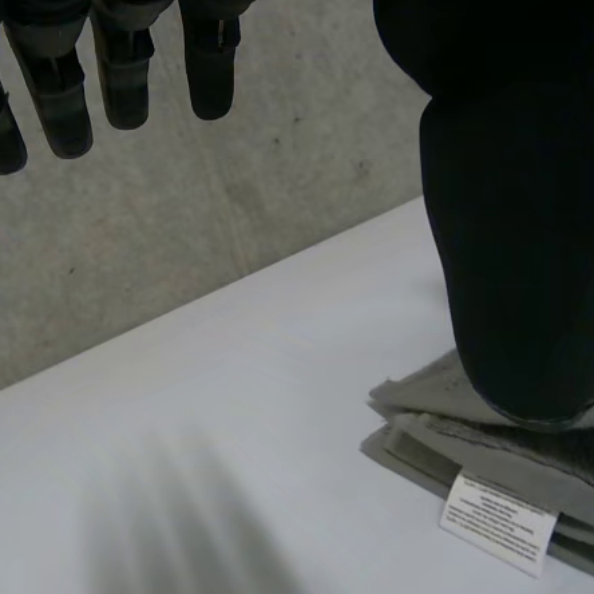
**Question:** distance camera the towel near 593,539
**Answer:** approx. 0.215 m

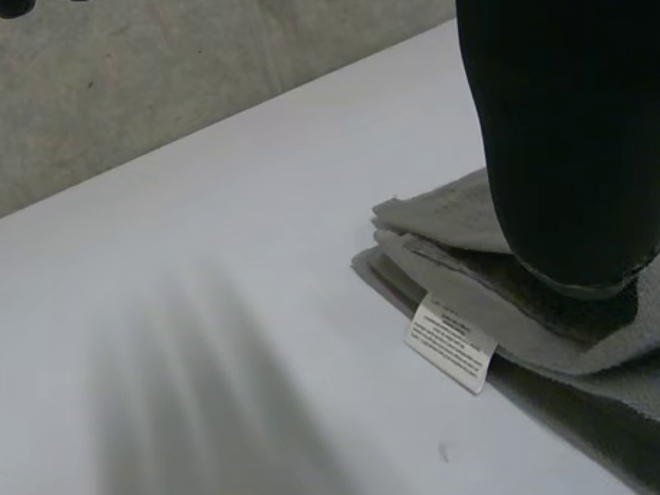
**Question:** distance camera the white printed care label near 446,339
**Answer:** approx. 0.261 m

